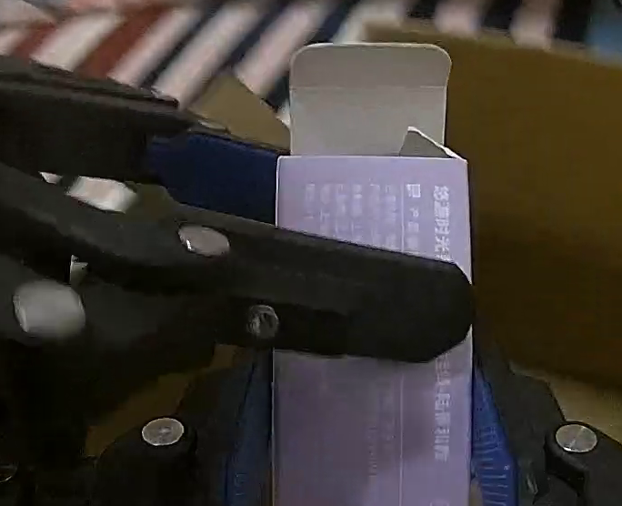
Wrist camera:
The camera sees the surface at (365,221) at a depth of 105 mm.
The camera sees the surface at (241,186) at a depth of 131 mm.
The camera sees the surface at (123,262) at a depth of 65 mm.
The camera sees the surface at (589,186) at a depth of 162 mm.
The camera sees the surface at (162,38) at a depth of 510 mm.
